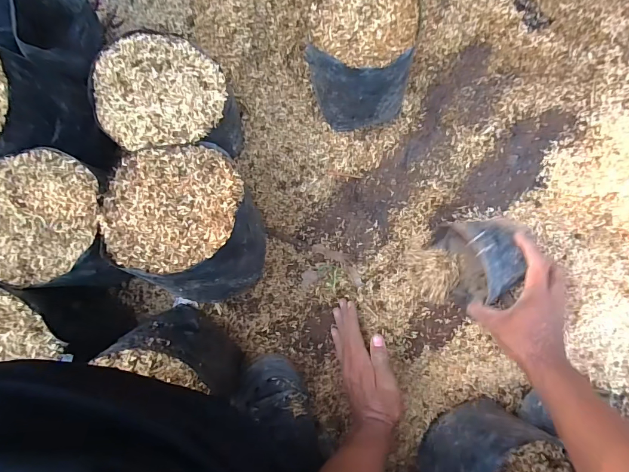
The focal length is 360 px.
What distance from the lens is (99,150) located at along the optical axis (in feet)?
1.74

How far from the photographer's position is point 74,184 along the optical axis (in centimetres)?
41.5

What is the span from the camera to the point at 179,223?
0.40 m

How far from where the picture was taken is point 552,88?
64.7 centimetres

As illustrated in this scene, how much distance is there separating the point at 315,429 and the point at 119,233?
36.0cm

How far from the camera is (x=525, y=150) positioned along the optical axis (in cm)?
62.5

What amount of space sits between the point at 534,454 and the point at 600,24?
0.73 metres

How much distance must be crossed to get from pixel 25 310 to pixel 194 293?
172mm

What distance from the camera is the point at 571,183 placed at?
23.50 inches

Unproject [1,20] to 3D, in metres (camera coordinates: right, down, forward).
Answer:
(-0.414, -0.285, 0.476)

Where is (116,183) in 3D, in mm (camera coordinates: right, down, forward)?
(-233, -62, 425)

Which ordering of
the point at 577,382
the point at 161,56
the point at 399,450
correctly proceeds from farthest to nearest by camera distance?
the point at 399,450, the point at 161,56, the point at 577,382

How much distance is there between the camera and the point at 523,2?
2.101ft

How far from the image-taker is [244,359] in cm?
53.1

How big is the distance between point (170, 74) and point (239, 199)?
181 mm

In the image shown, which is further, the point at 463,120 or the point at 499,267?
the point at 463,120

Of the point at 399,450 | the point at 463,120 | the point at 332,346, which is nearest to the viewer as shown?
the point at 399,450

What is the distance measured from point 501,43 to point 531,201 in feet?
0.99

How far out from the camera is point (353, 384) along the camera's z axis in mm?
478

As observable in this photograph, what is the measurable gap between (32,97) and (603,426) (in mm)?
692

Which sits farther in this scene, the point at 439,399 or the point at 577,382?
the point at 439,399

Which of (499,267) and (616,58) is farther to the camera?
(616,58)

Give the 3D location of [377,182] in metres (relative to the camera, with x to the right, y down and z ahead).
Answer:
(0.107, -0.091, 0.614)
